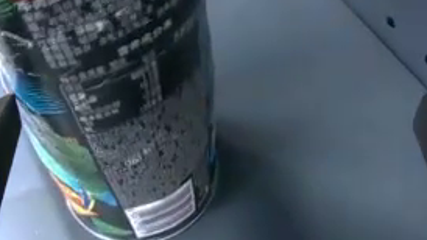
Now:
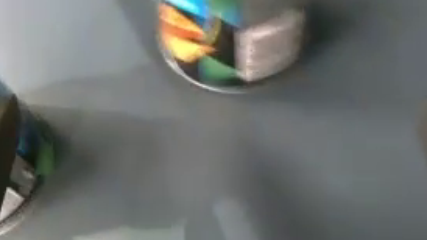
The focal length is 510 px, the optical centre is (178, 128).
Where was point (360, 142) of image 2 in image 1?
out of view
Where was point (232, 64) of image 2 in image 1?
[127, 226]
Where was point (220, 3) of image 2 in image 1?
[94, 188]
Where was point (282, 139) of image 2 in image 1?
out of view
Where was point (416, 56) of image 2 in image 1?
[329, 209]
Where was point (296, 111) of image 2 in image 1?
out of view
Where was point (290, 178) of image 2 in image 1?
out of view
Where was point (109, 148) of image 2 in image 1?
out of view
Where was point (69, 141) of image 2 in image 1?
out of view
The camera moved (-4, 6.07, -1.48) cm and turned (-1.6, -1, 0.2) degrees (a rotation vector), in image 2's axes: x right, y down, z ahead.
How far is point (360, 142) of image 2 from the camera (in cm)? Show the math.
In image 1: out of view, so can't triangulate
Depth ~ 21.8 cm
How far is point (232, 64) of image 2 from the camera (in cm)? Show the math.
In image 1: (127, 226)
Lens distortion: small
Without the rotation = (127, 226) rotated by (1.6, 1, -0.2) degrees = (137, 211)
Disparity in y = 211 - 64 = 147 px
Pixels from centre = 211 - 128 = 83 px
Depth = (focal length * move down - pixels from centre * move ahead) / disparity = (510 * 6.07 - 83 * (-1.48)) / 147 = (3095.7 - (-122.84)) / 147 = 3218.54 / 147 = 21.9 cm
